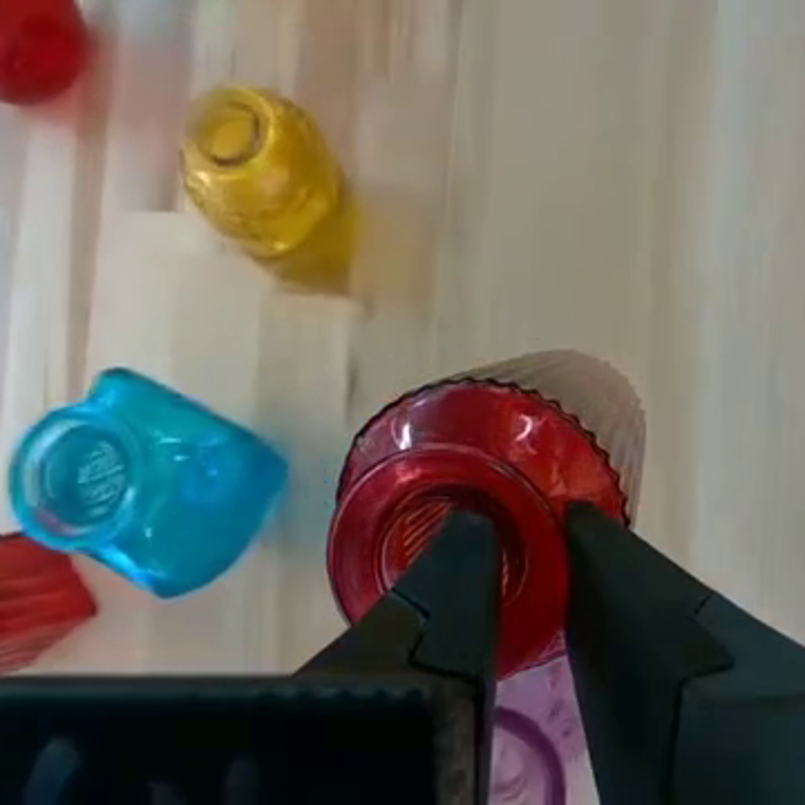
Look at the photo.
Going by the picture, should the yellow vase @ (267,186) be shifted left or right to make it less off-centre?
Right.
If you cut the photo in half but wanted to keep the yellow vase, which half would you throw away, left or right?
Right.
